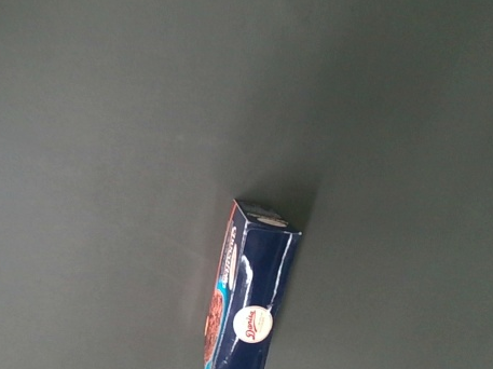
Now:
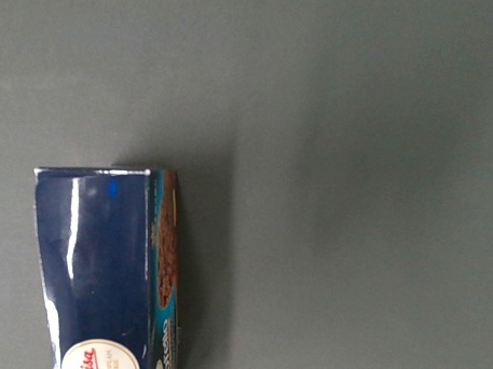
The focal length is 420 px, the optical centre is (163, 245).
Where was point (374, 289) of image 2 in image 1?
[367, 296]
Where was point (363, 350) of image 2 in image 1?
[352, 330]
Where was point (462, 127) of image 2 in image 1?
[437, 213]
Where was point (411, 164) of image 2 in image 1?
[405, 228]
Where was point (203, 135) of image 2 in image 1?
[290, 187]
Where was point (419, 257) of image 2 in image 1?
[397, 282]
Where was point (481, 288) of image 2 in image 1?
[426, 305]
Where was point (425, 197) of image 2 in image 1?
[408, 249]
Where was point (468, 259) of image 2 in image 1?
[423, 288]
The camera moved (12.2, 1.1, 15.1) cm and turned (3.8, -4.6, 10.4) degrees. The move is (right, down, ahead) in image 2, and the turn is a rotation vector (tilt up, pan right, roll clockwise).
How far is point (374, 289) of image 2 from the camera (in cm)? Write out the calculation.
Match in image 1: (367, 296)
Lens distortion: small
Without the rotation = (367, 296) rotated by (-3.8, 4.6, -10.4) degrees = (421, 284)
Shift in x = 421 − 374 = 47 px
Pixels from centre = 421 − 163 = 258 px
Depth = (focal length × move right − pixels from centre × move ahead) / shift = (420 × 12.2 − 258 × 15.1) / 47 = (5124 − 3895.8) / 47 = 1228.2 / 47 = 26.1 cm
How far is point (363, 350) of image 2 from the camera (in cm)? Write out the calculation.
Match in image 1: (352, 330)
Lens distortion: small
Without the rotation = (352, 330) rotated by (-3.8, 4.6, -10.4) degrees = (413, 323)
Shift in x = 413 − 363 = 50 px
Pixels from centre = 413 − 163 = 250 px
Depth = (focal length × move right − pixels from centre × move ahead) / shift = (420 × 12.2 − 250 × 15.1) / 50 = (5124 − 3775) / 50 = 1349 / 50 = 27.0 cm
